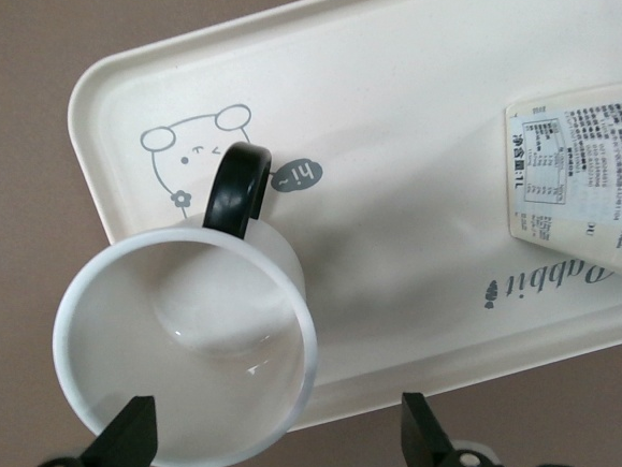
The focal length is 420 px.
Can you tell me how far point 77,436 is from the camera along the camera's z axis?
24.7 centimetres

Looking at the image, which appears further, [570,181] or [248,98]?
[248,98]

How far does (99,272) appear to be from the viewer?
0.472 ft

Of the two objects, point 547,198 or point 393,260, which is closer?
point 547,198

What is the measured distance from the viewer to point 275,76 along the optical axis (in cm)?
21.5

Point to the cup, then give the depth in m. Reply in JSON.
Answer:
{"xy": [184, 354], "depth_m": 0.207}

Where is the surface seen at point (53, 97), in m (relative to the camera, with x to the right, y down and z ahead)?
(-0.133, -0.070, 0.214)

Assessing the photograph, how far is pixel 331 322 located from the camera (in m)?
0.24

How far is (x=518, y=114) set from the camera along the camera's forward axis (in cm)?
20.9

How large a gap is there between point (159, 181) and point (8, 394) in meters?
0.16

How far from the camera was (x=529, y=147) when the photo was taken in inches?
8.21

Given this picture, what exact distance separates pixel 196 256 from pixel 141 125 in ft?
0.25

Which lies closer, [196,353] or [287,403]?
[287,403]

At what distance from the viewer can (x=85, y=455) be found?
0.11 m

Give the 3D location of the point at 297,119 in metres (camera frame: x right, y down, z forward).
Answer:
(-0.007, -0.059, 0.219)

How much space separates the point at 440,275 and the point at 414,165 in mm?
64

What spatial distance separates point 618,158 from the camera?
0.527ft

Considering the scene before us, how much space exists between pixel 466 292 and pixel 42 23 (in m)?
0.27
